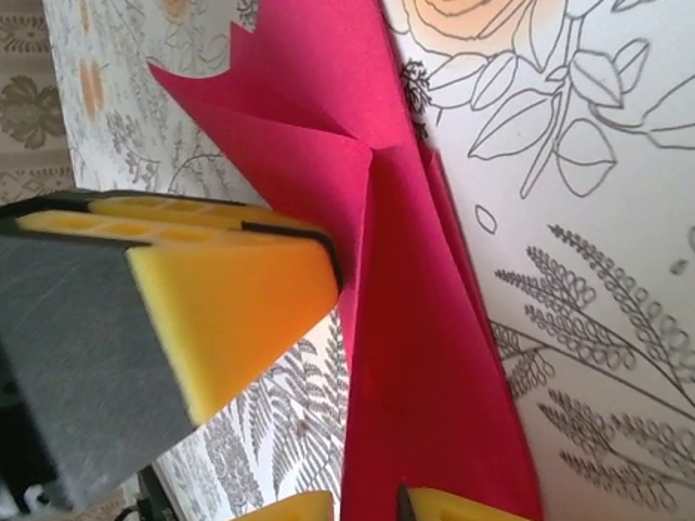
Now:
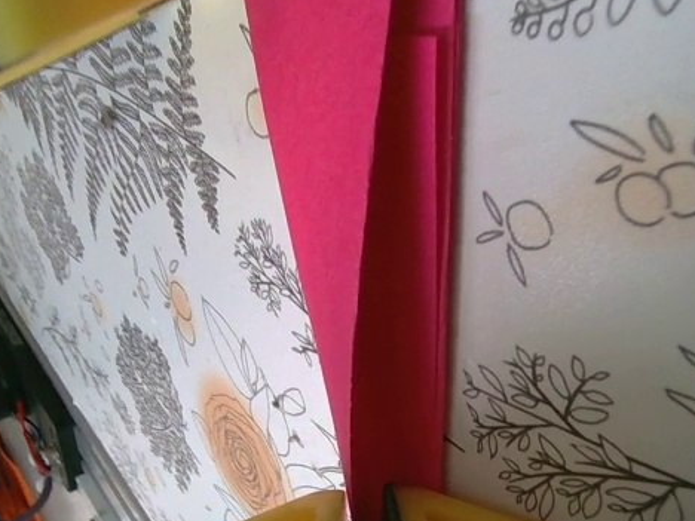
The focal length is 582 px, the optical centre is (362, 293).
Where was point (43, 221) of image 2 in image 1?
[224, 463]
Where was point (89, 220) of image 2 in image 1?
[272, 485]
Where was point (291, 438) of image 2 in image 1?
out of view
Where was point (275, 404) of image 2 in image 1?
out of view
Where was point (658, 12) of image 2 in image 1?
out of view
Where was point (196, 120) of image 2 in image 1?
hidden
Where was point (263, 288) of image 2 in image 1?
out of view
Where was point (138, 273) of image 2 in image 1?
out of view
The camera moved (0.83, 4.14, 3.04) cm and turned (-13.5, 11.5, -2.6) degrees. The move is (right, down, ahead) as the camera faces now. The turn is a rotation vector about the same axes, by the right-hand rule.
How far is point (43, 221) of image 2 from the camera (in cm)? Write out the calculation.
Same point in image 1: (224, 463)
Lens distortion: small
With the camera's turn undone = (224, 463) rotated by (13.5, -11.5, 2.6) degrees = (96, 318)
Disparity in y = 318 - 221 = 97 px
Pixels from centre = 318 - 293 = 25 px
Depth = (focal length * move down - pixels from centre * move ahead) / disparity = (582 * 4.14 - 25 * 3.04) / 97 = (2409.48 - 76) / 97 = 2333.48 / 97 = 24.1 cm
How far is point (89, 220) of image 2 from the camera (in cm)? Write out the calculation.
Same point in image 1: (272, 485)
Lens distortion: small
With the camera's turn undone = (272, 485) rotated by (13.5, -11.5, 2.6) degrees = (148, 340)
Disparity in y = 340 - 220 = 120 px
Pixels from centre = 340 - 293 = 47 px
Depth = (focal length * move down - pixels from centre * move ahead) / disparity = (582 * 4.14 - 47 * 3.04) / 120 = (2409.48 - 142.88) / 120 = 2266.6 / 120 = 18.9 cm
